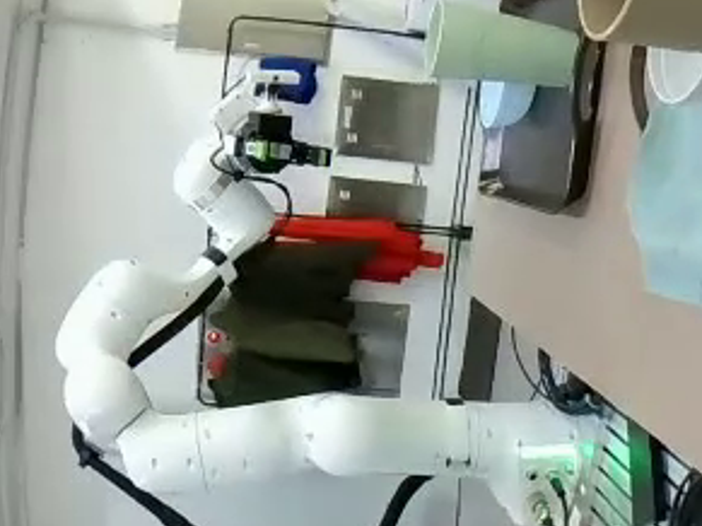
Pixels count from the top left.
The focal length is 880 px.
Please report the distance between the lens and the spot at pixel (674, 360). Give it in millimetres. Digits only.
649
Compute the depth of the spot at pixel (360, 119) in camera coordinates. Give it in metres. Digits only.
4.462
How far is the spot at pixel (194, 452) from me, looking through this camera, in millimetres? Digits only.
1107
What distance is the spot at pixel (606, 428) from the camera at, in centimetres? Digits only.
110.3
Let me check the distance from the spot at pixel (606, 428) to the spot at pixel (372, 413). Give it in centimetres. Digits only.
31.1
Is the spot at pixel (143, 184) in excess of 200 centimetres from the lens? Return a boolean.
true
